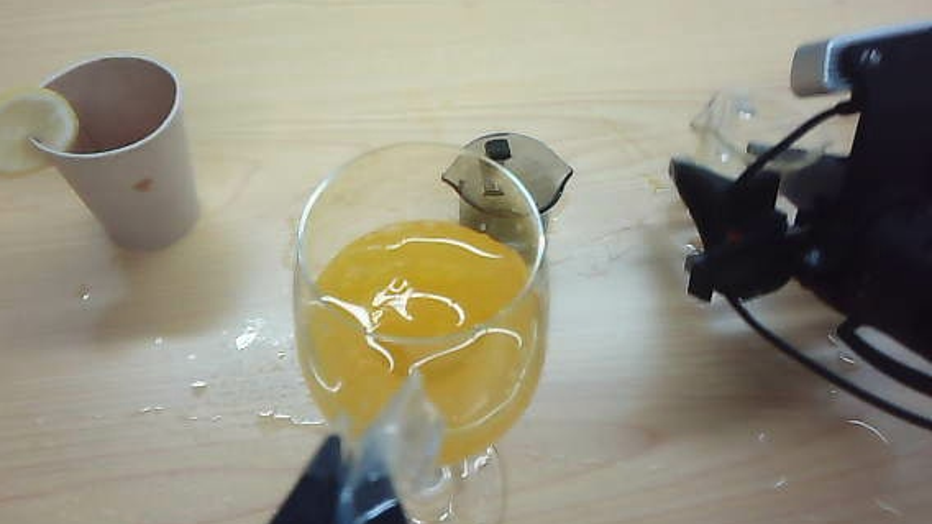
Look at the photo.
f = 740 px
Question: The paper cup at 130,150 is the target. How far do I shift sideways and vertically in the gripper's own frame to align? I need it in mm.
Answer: To center the paper cup at 130,150 on the tool axis, the gripper moves 133 mm to the left and 88 mm down.

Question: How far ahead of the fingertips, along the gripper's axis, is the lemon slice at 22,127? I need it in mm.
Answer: Something like 257 mm.

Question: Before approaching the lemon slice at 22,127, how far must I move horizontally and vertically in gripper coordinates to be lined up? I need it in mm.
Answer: In gripper coordinates, pointing the fingers straight at the lemon slice at 22,127 calls for a shift of 184 mm to the left and 77 mm down.

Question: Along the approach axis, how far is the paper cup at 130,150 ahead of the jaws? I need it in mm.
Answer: 253 mm in the pointing direction.

